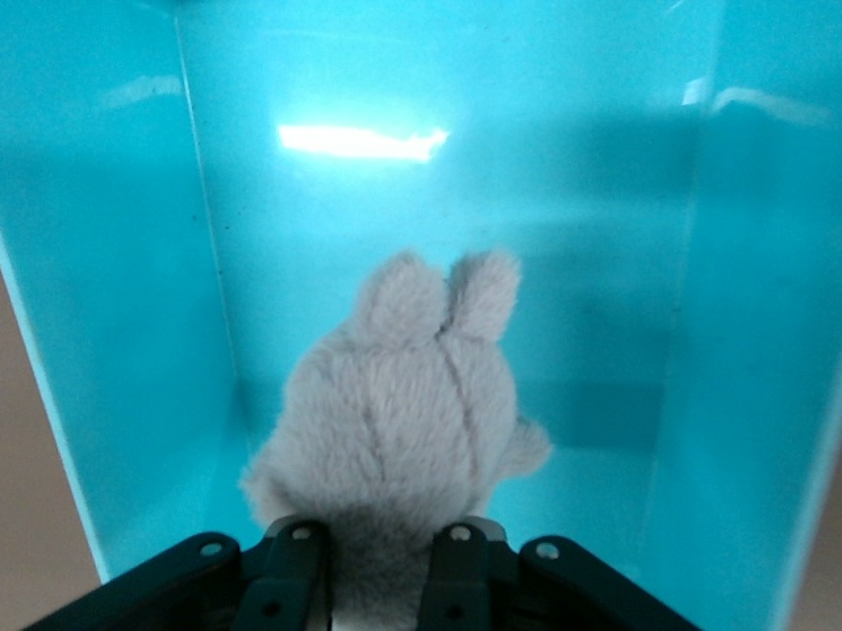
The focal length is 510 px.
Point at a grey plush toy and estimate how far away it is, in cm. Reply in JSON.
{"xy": [392, 443], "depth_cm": 12.2}
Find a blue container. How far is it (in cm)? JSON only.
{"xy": [217, 161], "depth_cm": 23.3}
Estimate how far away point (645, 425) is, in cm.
24.8
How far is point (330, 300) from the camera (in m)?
0.249
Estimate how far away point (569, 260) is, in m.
0.227
